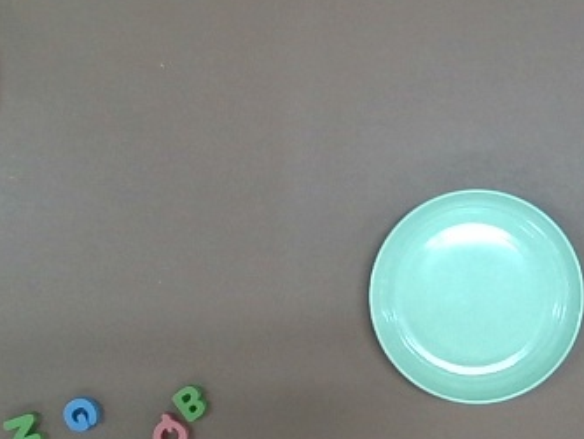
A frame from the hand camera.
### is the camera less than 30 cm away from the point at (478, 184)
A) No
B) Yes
A)

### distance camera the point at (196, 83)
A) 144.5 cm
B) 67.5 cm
B)

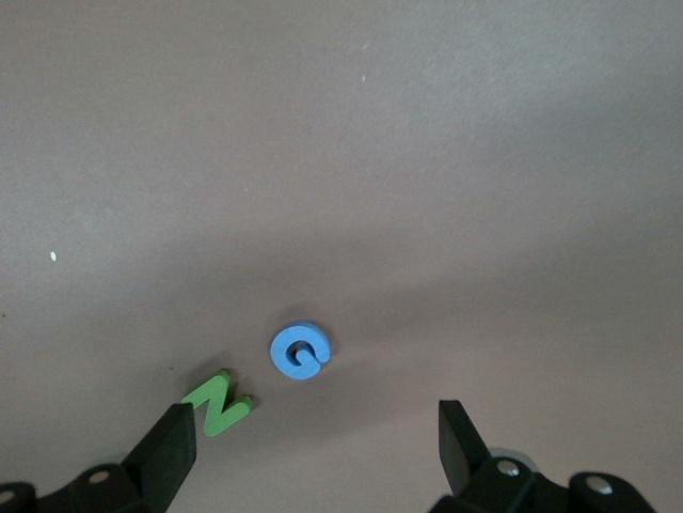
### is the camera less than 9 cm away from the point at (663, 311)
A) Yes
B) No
B)

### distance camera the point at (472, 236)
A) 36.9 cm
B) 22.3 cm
B)

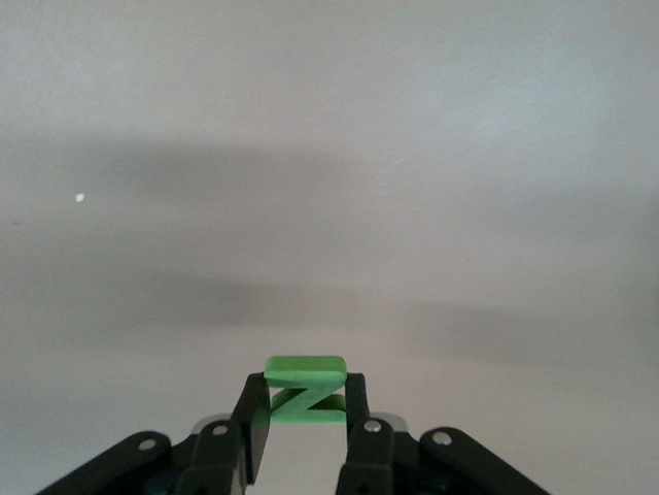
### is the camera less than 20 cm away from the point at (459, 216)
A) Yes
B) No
B)

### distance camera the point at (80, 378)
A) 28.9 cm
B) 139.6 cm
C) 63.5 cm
A)

